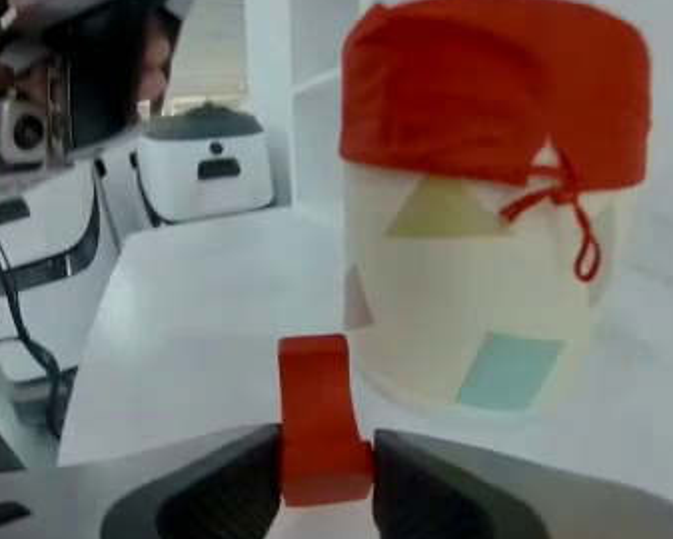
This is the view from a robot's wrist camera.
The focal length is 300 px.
### Q: distance between point (296, 304) and point (406, 88) (m)? Roughly is fine. Answer in JSON.
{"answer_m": 0.22}

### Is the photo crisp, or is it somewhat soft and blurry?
Somewhat soft and blurry.

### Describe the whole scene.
A gripper holds a red block above a white surface. Behind it stands a pale cylindrical container decorated with colored shapes, with a red fabric top tied by a cord. White and gray equipment and a dark cable are visible on the left.

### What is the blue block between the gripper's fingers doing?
The block is red, not blue; it's being held.

